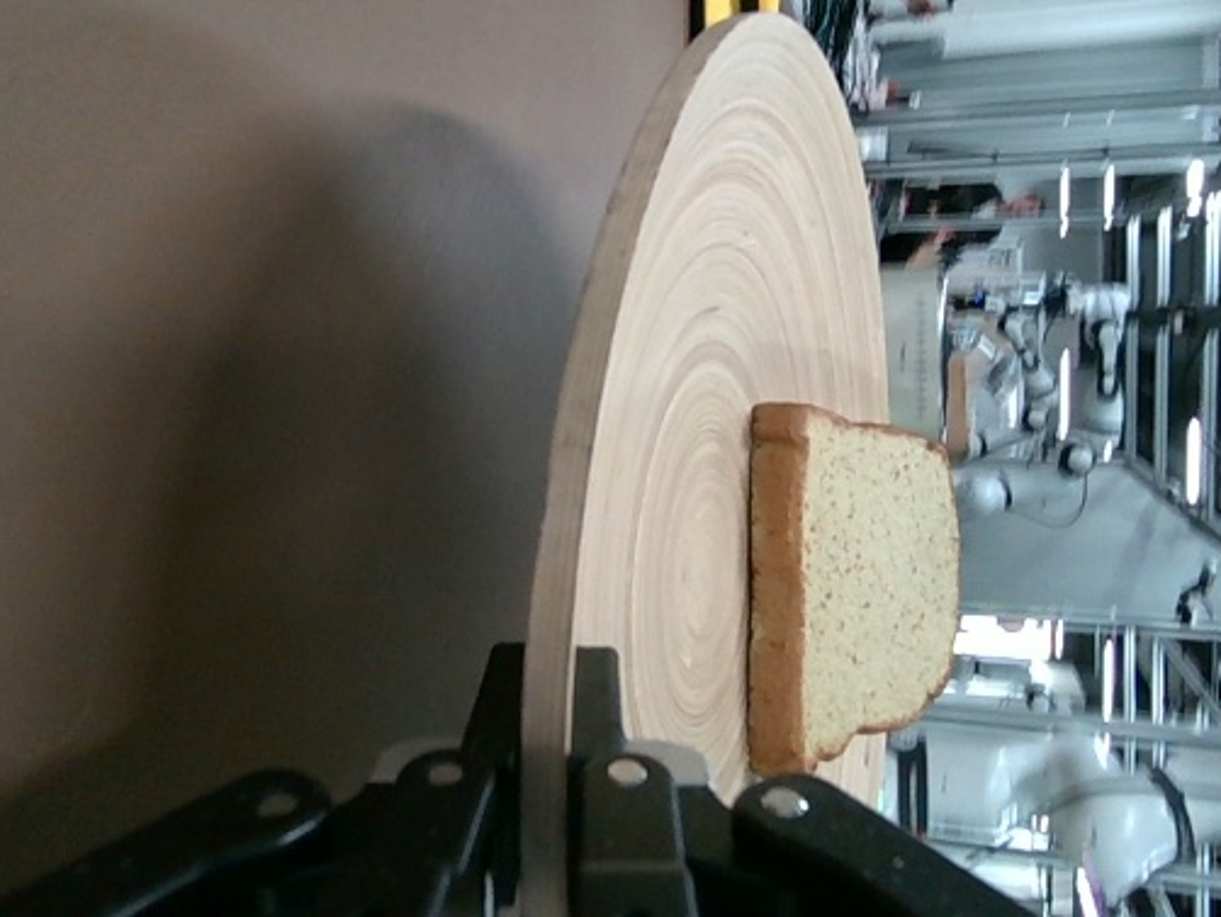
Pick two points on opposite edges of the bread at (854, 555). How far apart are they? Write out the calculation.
Actual size ≈ 9.9 cm
Edge pixels: (852, 736), (856, 425)
Apparent size = √((856 - 852)² + (736 - 425)²) = 311 px
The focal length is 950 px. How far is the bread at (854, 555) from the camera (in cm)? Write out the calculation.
Depth = focal length × actual size / apparent size = 950 × 9.9 / 311 = 30.2 cm
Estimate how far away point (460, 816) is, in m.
0.11
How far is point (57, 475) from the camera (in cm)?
14.5
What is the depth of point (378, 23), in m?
0.24
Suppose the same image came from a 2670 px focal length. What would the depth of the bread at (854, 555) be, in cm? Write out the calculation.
Depth = focal length × actual size / apparent size = 2670 × 9.9 / 311 = 85.0 cm
